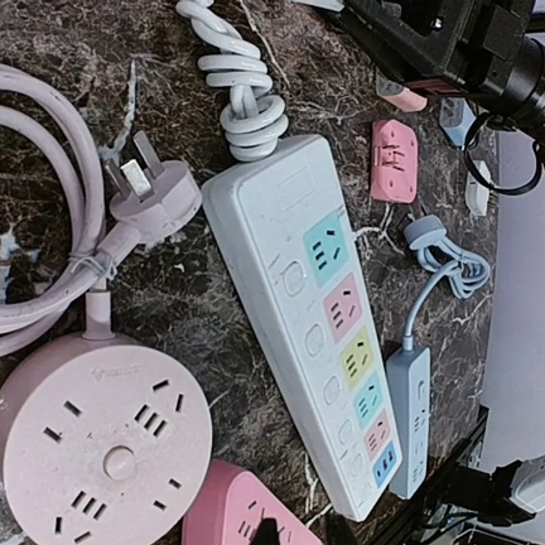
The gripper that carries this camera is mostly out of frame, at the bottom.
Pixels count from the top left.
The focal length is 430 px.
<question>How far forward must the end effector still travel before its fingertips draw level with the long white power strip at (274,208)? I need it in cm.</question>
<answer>Around 14.3 centimetres to go.</answer>
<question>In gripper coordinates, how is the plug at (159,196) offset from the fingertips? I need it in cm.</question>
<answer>Move the gripper 5.3 centimetres left, 6.1 centimetres up and 9.4 centimetres forward.</answer>
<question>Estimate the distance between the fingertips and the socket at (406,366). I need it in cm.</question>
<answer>Close to 29.2 centimetres.</answer>
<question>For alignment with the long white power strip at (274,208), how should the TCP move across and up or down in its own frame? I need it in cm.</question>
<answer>It's 1.2 centimetres left and 4.6 centimetres up.</answer>
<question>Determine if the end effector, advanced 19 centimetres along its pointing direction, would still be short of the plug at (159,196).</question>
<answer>no</answer>
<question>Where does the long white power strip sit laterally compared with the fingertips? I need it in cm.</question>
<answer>Roughly 1.2 centimetres left.</answer>
